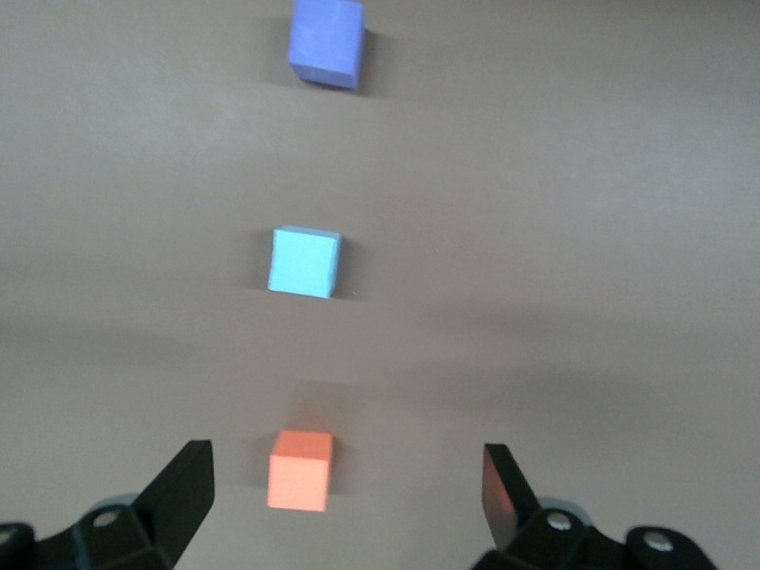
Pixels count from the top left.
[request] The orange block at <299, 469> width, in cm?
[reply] roughly 6.7 cm
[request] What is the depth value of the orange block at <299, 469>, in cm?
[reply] roughly 49.8 cm
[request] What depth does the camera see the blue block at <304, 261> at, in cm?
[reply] roughly 44.8 cm
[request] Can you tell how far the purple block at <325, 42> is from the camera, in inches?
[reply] roughly 16.3 in
